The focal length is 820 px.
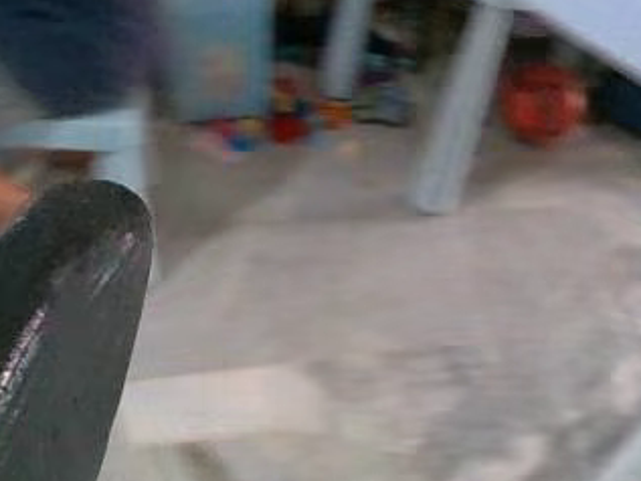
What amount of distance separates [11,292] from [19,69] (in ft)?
3.287

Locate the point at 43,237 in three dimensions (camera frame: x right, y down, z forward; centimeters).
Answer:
(-2.7, 0.0, 8.1)

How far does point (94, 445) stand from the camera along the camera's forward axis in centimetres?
9.0

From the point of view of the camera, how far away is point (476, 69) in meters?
1.360

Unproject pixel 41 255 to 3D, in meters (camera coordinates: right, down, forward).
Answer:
(-0.026, 0.001, 0.078)

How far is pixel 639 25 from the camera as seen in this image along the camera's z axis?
1.426ft

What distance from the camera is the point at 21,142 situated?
42.00 inches

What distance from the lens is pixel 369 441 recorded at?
110.5 centimetres

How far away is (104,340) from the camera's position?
0.088 meters

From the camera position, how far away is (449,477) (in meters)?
1.084

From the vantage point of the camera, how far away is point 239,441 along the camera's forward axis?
107.1 cm

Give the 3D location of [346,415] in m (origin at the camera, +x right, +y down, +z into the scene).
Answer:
(0.037, 0.236, 1.135)

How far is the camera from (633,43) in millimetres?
440

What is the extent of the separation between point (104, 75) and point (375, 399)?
57.1cm
